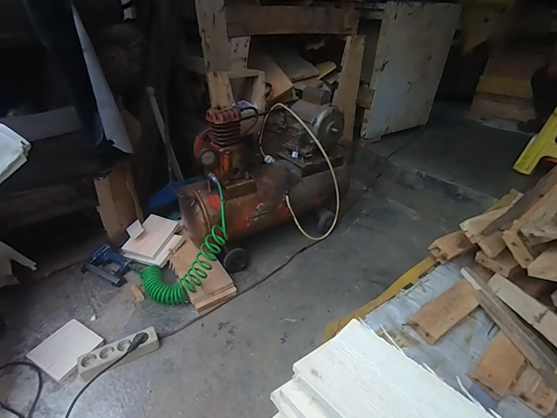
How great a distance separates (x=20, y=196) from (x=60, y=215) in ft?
0.590

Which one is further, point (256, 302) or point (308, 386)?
point (256, 302)

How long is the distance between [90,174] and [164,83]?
0.642m

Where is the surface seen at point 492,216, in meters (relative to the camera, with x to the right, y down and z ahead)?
(0.516, 0.019, 0.761)

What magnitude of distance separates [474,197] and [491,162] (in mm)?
419

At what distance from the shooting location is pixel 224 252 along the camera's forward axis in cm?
106.3

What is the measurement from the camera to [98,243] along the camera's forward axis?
1193mm

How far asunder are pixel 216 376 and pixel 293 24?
134.3 cm

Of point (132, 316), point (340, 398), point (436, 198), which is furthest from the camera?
point (436, 198)

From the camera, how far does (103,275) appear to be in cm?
105.5

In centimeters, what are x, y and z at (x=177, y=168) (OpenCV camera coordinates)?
(-47.6, -19.0, 144.1)

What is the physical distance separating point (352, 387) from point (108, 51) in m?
1.072

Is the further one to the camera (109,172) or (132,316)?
(109,172)

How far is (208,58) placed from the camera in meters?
1.174

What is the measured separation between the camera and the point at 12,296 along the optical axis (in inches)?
36.93

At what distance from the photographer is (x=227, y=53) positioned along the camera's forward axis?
1.193 metres

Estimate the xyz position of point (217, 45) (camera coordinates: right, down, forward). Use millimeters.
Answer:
(-230, -605, 1163)

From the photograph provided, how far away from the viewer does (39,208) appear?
0.947 m

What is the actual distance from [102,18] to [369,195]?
1.297 m

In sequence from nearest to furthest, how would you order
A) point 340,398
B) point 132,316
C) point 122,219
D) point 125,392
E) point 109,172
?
point 340,398, point 125,392, point 132,316, point 109,172, point 122,219

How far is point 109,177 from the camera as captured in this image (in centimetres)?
103.8

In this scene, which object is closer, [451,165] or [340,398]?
[340,398]

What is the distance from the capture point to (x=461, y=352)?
2.014 feet
